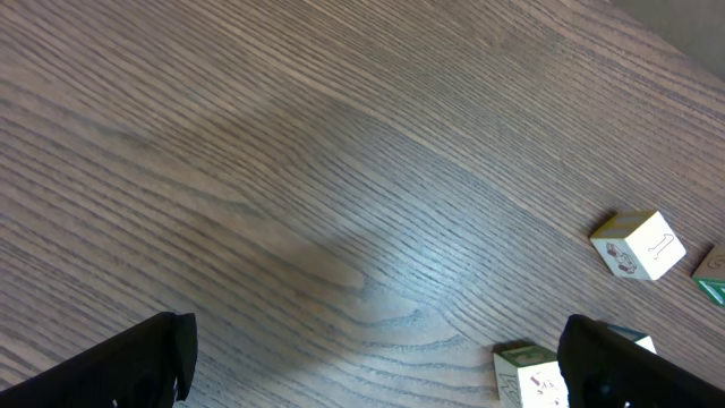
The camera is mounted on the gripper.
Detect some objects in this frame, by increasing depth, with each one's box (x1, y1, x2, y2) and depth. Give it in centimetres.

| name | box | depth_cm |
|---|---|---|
| wooden alphabet block | [494, 346, 569, 408] | 19.6 |
| wooden alphabet block | [590, 211, 686, 280] | 21.2 |

